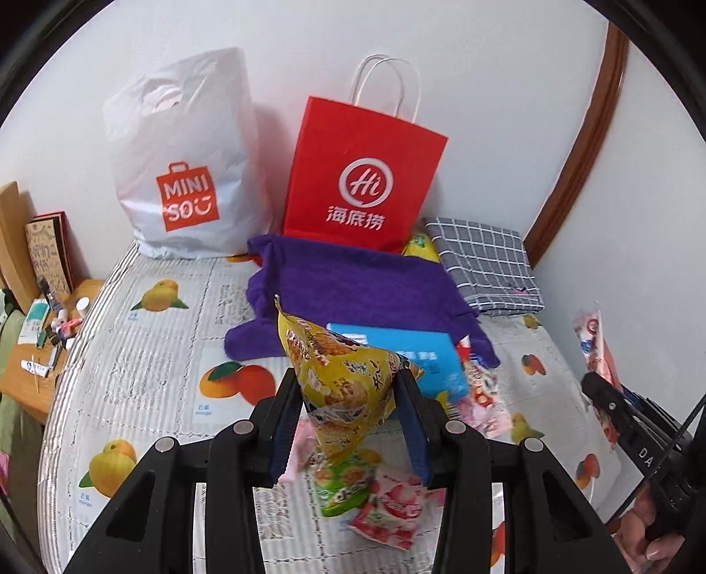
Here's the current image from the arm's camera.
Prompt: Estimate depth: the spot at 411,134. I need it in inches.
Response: I'd estimate 13.4 inches.

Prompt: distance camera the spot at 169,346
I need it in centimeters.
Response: Maybe 26.4 centimeters.

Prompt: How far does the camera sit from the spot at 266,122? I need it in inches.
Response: Roughly 14.6 inches.

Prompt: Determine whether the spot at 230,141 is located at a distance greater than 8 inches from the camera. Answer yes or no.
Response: Yes

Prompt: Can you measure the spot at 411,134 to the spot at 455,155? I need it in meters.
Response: 0.194 meters or so.

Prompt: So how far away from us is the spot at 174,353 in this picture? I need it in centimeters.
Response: It's roughly 26.0 centimeters from the lens.

